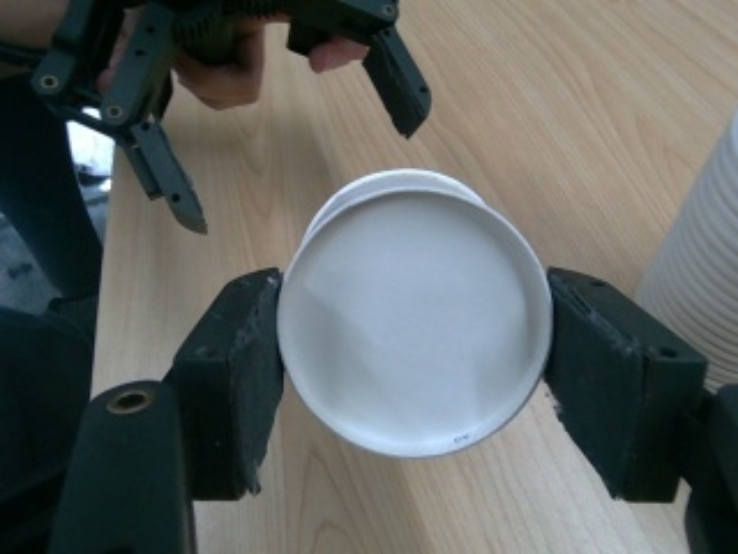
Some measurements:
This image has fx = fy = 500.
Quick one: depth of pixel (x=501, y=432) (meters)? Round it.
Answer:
0.21 m
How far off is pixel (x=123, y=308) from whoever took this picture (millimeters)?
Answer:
269 mm
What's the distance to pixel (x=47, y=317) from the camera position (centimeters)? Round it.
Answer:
36 cm
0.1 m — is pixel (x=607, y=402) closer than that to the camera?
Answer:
Yes
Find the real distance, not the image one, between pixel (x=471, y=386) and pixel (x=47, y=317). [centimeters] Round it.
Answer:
36 cm
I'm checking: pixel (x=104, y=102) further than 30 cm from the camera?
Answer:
No
